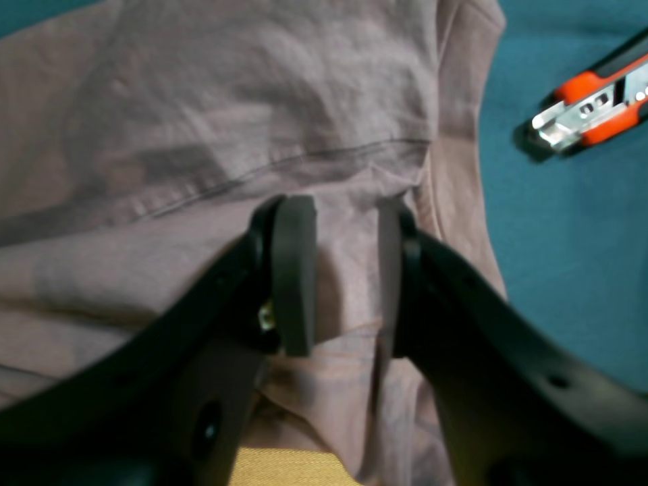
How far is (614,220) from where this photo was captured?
0.166 meters

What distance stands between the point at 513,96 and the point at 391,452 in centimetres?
16.6

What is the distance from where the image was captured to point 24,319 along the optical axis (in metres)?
0.161

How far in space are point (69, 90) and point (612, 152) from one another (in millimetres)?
241

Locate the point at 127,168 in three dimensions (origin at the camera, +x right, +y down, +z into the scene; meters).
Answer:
(-0.081, -0.031, 0.158)

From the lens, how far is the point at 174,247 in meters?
0.150

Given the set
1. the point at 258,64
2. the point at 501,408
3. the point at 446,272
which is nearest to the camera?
the point at 501,408

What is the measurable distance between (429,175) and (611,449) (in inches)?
5.33

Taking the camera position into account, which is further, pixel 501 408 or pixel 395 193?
pixel 395 193

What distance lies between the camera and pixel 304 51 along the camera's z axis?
5.64 inches

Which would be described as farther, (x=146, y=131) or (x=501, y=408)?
(x=146, y=131)

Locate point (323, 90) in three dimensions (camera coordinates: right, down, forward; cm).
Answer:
(0.0, -6.0, 14.6)

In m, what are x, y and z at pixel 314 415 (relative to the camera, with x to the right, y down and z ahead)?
(-0.004, 0.072, 0.155)

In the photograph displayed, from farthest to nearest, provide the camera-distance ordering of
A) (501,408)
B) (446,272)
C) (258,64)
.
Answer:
(258,64)
(446,272)
(501,408)

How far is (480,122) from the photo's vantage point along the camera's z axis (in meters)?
0.162

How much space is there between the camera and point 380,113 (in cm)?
15.0

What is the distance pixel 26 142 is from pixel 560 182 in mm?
237

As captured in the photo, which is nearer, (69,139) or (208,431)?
(208,431)

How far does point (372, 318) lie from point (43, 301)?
0.440 ft

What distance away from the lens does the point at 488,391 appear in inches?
2.48

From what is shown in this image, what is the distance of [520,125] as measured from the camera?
0.162 meters

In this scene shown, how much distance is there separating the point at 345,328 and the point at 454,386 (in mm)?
85

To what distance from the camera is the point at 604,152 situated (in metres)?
0.163
